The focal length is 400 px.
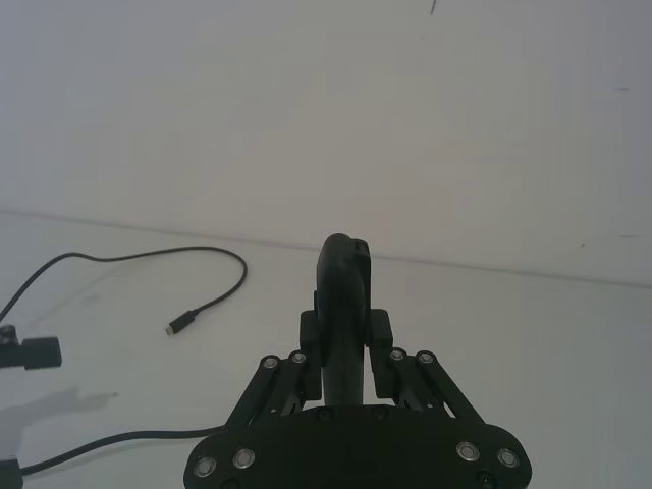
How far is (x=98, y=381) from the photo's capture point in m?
0.386

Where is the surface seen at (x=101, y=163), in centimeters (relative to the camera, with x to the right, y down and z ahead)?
(-36.3, -13.0, 63.6)

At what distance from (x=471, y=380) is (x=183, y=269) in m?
0.389

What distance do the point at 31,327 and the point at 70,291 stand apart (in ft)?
0.219

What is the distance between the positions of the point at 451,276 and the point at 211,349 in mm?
329

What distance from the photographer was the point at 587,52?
0.434 metres

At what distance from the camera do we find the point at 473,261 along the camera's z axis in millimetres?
590

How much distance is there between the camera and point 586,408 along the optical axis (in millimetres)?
380

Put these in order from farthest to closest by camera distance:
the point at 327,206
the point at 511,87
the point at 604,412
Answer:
the point at 327,206, the point at 511,87, the point at 604,412

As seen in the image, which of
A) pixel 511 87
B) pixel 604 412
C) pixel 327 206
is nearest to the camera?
pixel 604 412

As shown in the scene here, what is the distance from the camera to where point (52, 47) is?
0.562 m

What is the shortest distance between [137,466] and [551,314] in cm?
47.5

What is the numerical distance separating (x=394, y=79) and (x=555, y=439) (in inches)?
16.45

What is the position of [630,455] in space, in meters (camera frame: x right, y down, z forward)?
(0.258, 0.181, 0.340)

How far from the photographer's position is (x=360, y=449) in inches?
3.96

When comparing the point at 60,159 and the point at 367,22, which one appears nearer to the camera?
the point at 367,22

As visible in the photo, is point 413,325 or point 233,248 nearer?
point 413,325

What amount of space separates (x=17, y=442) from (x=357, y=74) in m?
0.506

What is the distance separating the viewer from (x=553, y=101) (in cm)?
46.1

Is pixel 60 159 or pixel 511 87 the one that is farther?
pixel 60 159

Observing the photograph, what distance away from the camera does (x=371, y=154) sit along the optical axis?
543mm

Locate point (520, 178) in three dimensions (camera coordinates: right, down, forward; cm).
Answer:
(24.4, -8.4, 50.7)

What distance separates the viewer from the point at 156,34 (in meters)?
0.525
